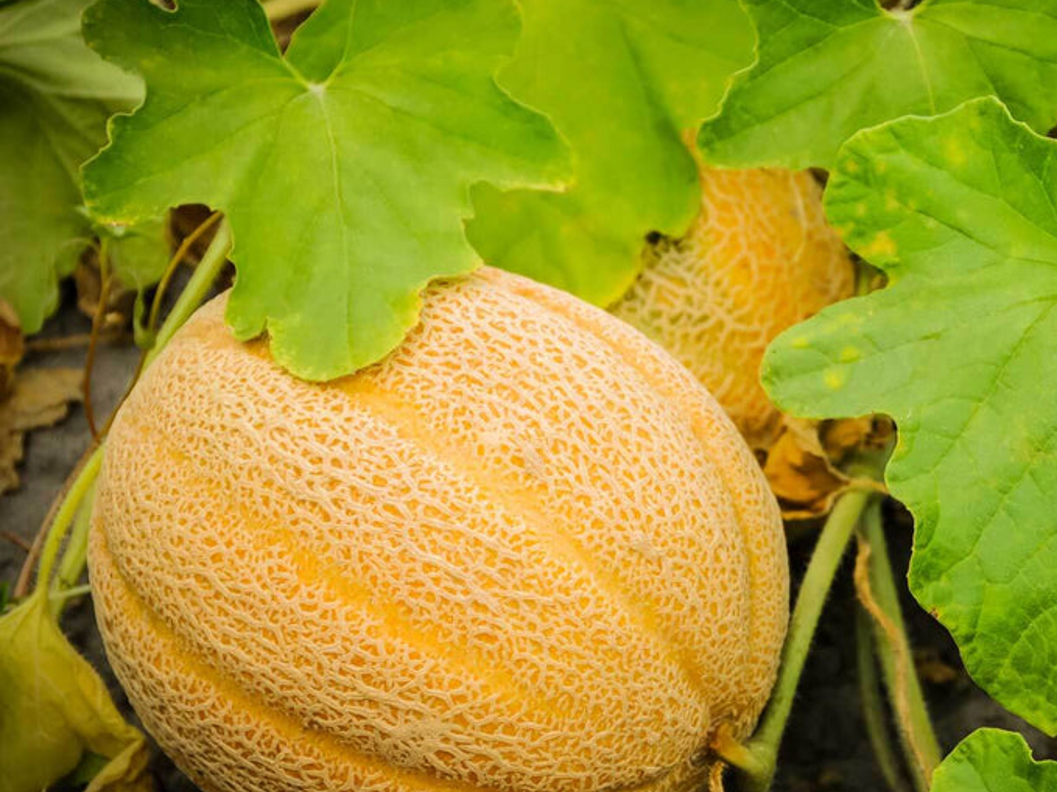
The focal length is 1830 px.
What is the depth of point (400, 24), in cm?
42.5
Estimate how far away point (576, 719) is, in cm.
39.8
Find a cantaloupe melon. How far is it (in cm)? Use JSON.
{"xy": [441, 587], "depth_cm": 38.8}
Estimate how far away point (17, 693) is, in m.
0.443
